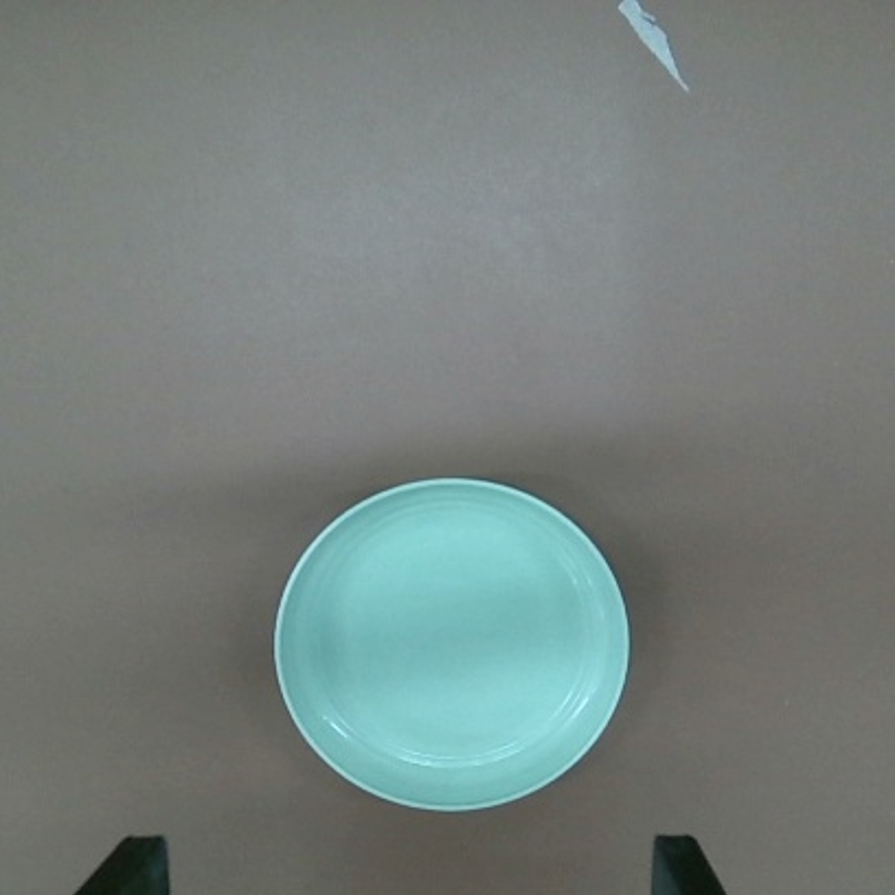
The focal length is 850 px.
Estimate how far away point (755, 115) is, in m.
0.438
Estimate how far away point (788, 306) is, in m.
0.461
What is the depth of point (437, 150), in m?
0.438
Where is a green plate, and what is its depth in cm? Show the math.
Position in the image: (450, 641)
Endpoints: (331, 524), (571, 764)
Apparent size = √((571 − 331)² + (764 − 524)²) = 339 px
Physical size ≈ 19.5 cm
Depth = focal length × physical size ÷ apparent size = 850 × 19.5 ÷ 339 = 48.9 cm
